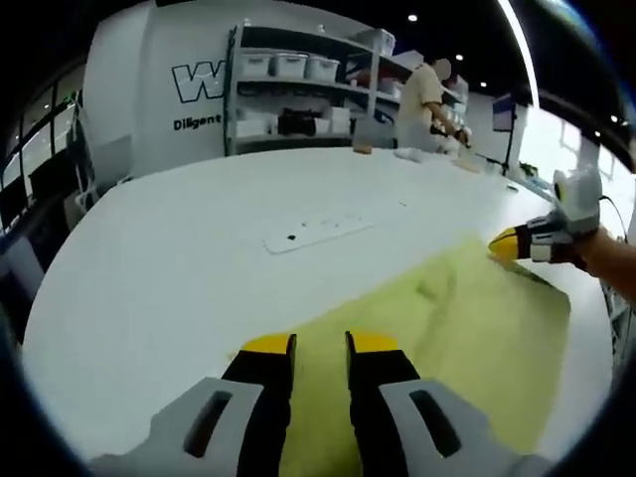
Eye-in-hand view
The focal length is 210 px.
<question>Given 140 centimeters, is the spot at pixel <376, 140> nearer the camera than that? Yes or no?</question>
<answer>No</answer>
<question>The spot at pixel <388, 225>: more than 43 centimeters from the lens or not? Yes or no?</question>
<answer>No</answer>
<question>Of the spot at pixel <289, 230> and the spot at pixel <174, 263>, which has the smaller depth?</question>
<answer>The spot at pixel <174, 263></answer>
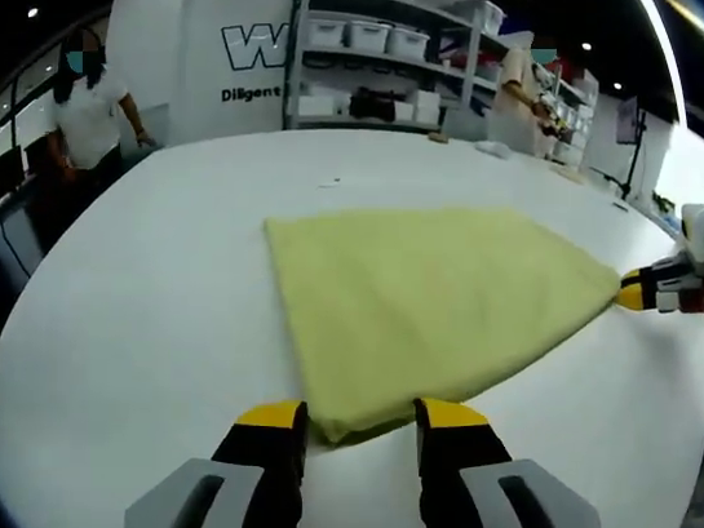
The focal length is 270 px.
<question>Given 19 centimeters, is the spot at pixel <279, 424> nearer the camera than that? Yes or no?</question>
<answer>Yes</answer>
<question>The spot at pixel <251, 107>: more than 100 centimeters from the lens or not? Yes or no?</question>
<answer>Yes</answer>
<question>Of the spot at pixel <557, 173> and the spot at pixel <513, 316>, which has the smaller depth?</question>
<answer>The spot at pixel <513, 316></answer>
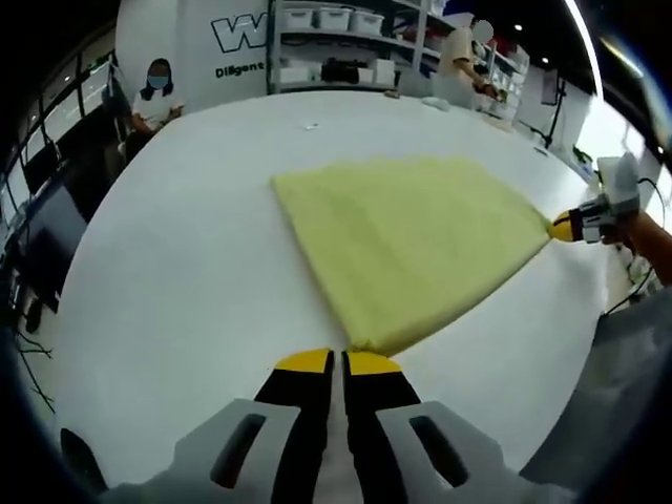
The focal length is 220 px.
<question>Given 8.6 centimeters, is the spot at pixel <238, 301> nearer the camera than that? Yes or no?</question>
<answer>No</answer>
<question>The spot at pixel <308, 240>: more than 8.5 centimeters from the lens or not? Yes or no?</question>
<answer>Yes</answer>
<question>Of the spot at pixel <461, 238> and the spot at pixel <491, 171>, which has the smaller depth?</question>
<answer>The spot at pixel <461, 238></answer>
